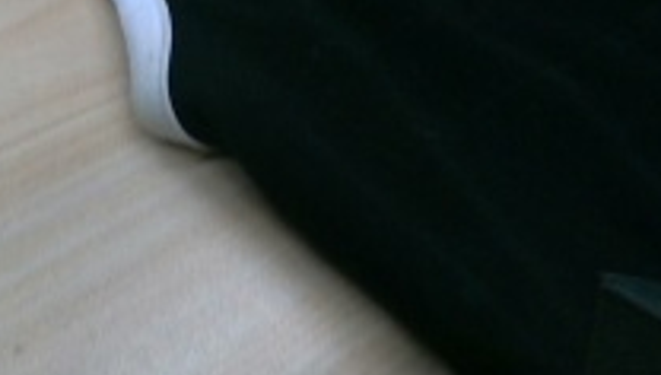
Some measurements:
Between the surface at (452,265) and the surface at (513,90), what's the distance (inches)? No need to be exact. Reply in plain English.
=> Straight-line distance, the surface at (452,265) to the surface at (513,90): 2 inches.
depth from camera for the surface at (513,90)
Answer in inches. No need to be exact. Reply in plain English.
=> The surface at (513,90) has a depth from the camera of 7 inches.
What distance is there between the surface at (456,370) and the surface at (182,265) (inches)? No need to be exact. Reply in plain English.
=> The distance of the surface at (456,370) from the surface at (182,265) is about 2 inches.
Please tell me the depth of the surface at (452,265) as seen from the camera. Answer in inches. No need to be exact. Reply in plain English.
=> Seen from the camera, the surface at (452,265) lies at a depth of 5 inches.
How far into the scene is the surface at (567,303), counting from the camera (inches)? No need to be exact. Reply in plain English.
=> The distance between the camera and the surface at (567,303) comes out to 6 inches.
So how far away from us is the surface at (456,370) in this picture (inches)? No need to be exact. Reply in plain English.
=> In this image, the depth of the surface at (456,370) is roughly 5 inches.
